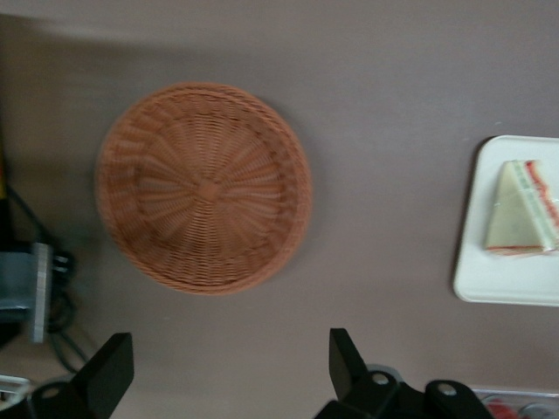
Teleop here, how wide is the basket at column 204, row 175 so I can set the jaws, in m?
0.29 m

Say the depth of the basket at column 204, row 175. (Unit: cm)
50 cm

